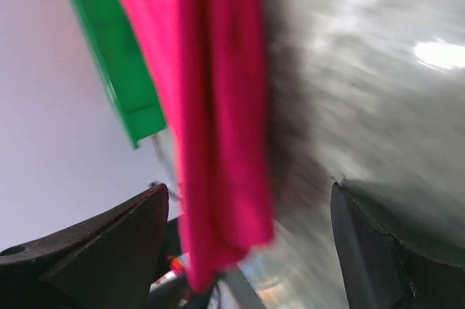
* **the red cloth at pixel (191,6) side-to-side offset:** left by 2.3 centimeters
* **axial distance tip to the red cloth at pixel (191,6):** 4.9 centimeters
